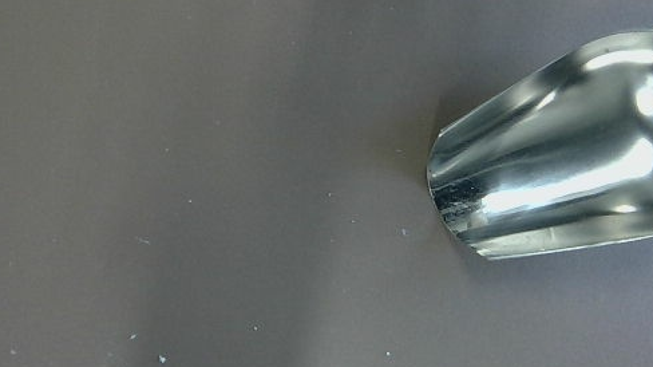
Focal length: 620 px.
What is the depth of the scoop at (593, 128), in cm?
30.2
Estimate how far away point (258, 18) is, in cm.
33.9
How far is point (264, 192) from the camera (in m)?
0.330
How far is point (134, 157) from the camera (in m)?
0.334
